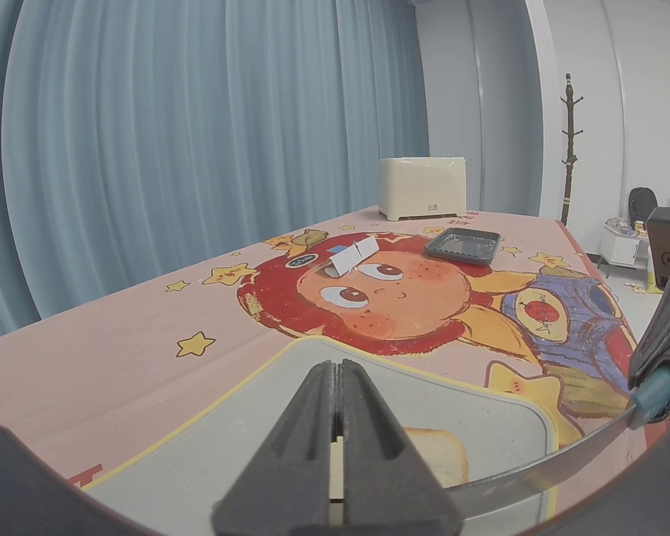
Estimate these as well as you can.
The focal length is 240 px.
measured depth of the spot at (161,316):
0.24 m
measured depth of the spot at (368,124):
1.54 m
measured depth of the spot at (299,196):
1.22 m
